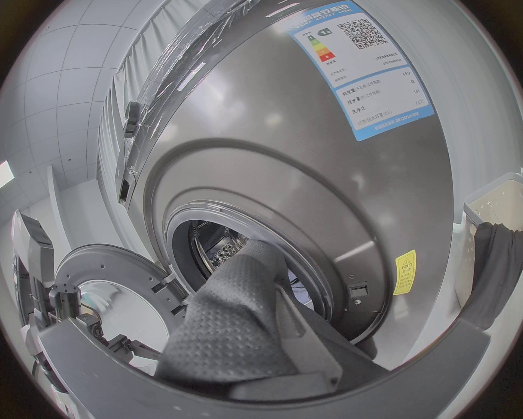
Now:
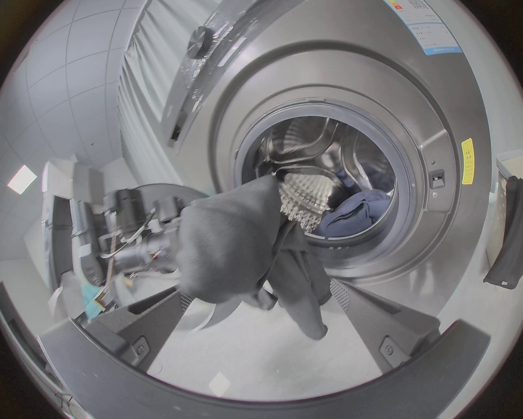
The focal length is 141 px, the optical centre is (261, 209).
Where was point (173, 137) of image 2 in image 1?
[122, 197]
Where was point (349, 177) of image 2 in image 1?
hidden
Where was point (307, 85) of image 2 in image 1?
[210, 187]
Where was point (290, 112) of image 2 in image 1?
[199, 214]
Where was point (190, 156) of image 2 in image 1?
[135, 220]
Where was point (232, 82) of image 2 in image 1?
[152, 170]
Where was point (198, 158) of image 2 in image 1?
[140, 224]
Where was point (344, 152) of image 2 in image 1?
hidden
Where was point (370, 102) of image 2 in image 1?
[272, 213]
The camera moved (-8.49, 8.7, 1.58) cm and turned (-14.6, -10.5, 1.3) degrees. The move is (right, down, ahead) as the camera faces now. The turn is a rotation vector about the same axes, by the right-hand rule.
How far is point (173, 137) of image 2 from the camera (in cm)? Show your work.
Same point in image 1: (122, 197)
Lens distortion: too large to triangulate
Depth by eye: about 30.8 cm
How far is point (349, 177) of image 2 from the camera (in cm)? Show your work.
Same point in image 1: hidden, so can't triangulate
Depth by eye: about 40.8 cm
